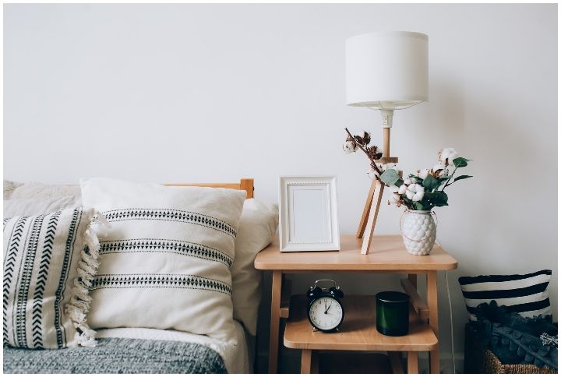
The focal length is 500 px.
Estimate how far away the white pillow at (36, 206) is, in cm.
150.7
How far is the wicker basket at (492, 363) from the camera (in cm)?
164.3
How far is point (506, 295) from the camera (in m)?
1.747
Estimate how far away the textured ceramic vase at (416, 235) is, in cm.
152.4
